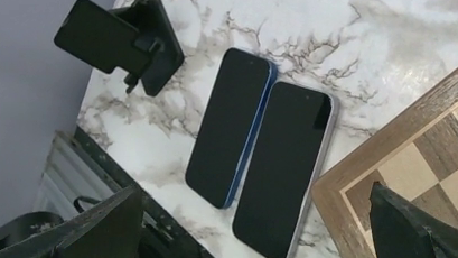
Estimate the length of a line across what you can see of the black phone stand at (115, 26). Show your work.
Actual size ≈ 12.1 cm
Edges: (77, 1), (177, 68)
Size in the image = √((177 - 77)² + (68 - 1)²) = 120 px
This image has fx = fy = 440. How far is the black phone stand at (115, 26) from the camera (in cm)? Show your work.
Depth = focal length · actual size / size in the image = 440 · 12.1 / 120 = 44.4 cm
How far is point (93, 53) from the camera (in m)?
0.467
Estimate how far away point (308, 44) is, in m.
0.378
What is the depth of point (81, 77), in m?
0.671
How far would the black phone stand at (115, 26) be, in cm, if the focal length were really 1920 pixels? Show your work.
Depth = focal length · actual size / size in the image = 1920 · 12.1 / 120 = 193.6 cm
